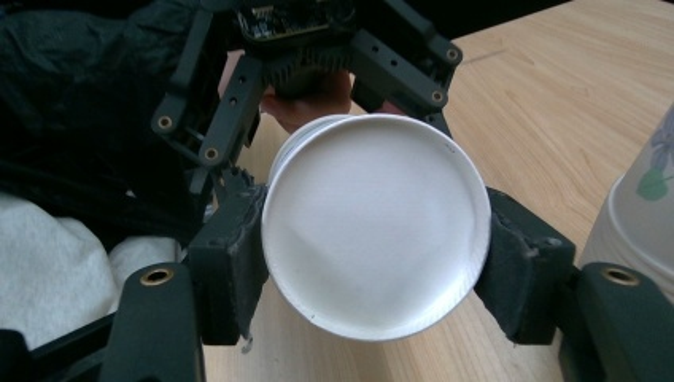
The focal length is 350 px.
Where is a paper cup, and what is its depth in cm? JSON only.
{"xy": [377, 214], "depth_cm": 8.3}
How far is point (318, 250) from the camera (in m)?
0.083
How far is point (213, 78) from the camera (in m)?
0.149
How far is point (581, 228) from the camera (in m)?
0.250
